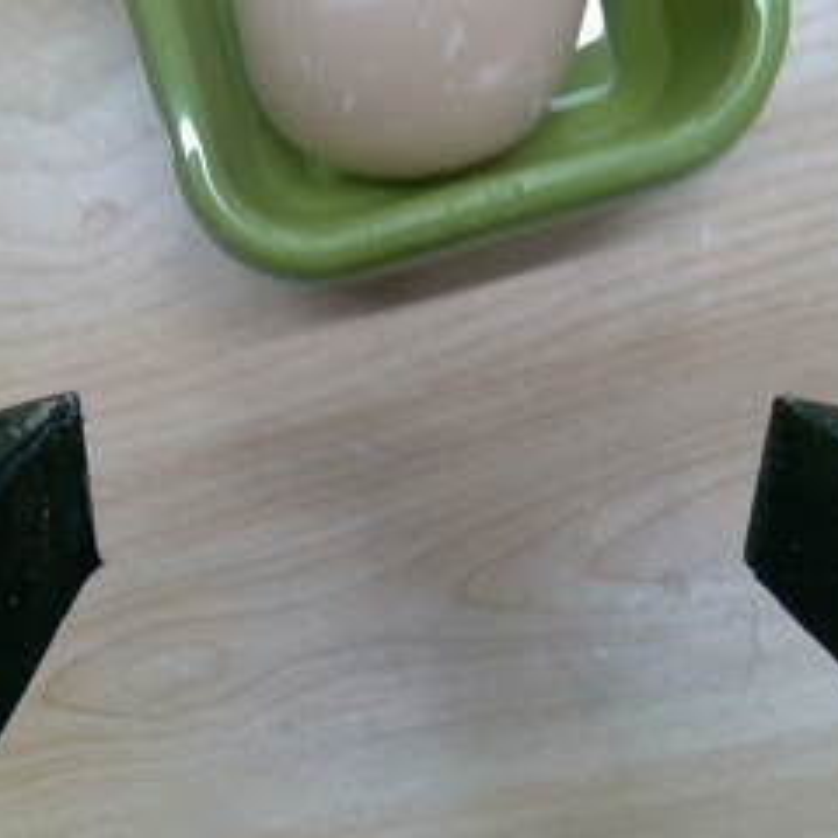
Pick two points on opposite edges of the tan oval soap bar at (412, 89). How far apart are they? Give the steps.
Real size ≈ 4.7 cm
Edges: (256, 89), (556, 89)
Size in pixels = 556 − 256 = 300 px
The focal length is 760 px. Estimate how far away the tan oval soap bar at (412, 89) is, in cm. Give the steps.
Distance from the camera = focal length × real size / size in pixels = 760 × 4.7 / 300 = 11.9 cm
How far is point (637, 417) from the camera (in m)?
0.15
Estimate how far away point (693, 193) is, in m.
0.14
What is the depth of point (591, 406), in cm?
15.3
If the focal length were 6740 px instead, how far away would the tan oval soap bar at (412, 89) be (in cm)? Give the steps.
Distance from the camera = focal length × real size / size in pixels = 6740 × 4.7 / 300 = 105.6 cm
